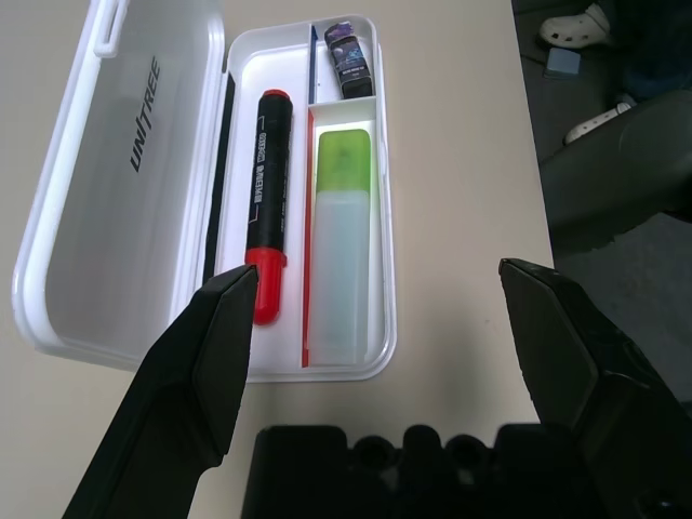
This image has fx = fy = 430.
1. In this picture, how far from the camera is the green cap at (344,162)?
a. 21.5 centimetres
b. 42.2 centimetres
a
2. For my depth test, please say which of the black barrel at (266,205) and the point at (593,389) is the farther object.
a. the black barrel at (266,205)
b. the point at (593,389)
a
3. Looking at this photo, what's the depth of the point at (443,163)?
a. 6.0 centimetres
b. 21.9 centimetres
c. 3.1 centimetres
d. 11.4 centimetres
b
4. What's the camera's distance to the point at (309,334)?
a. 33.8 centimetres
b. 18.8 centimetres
b
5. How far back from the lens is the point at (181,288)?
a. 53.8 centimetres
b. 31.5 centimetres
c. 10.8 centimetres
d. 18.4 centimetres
d
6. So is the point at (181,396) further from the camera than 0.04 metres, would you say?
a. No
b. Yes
b
